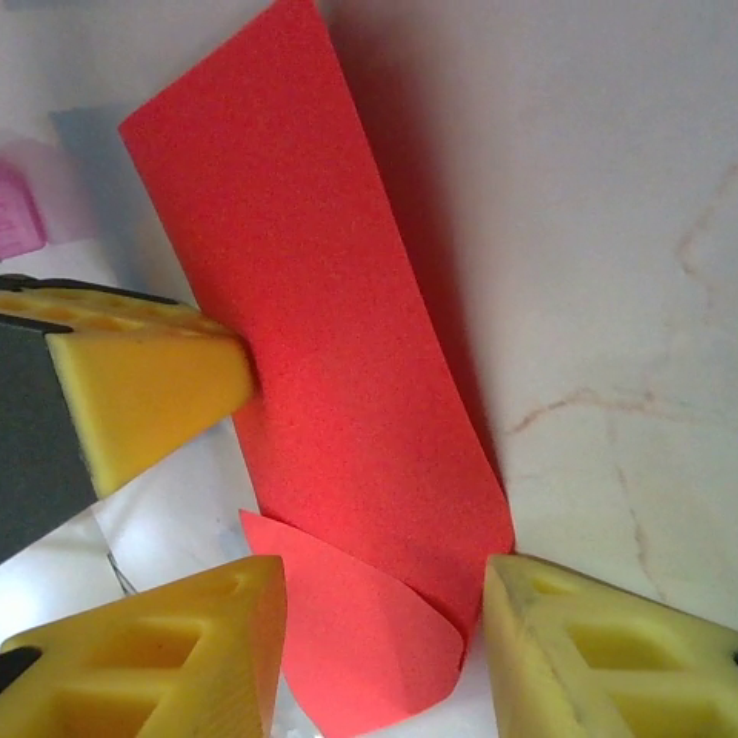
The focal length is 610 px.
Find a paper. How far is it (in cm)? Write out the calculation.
Pixel: (334, 354)
Endpoints: (230, 40), (432, 705)
Span in the image = sqrt((432 - 230)^2 + (705 - 40)^2) = 695 px
True span: about 13.5 cm
Distance from the camera = focal length * true span / span in the image = 610 * 13.5 / 695 = 11.8 cm
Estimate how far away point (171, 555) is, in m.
0.355
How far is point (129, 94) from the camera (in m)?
0.140
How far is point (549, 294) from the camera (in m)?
0.069
